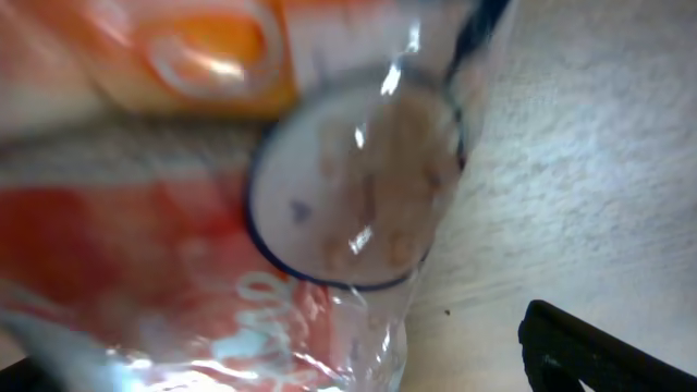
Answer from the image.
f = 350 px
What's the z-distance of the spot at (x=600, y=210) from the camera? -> approximately 13.4 cm
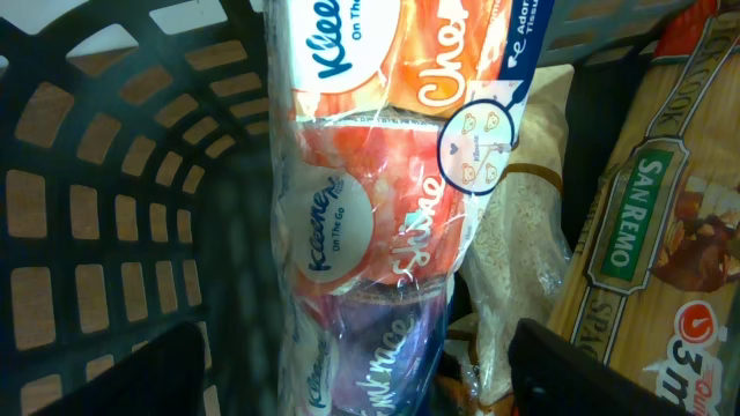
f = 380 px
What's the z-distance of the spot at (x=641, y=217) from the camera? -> approximately 17.7 cm
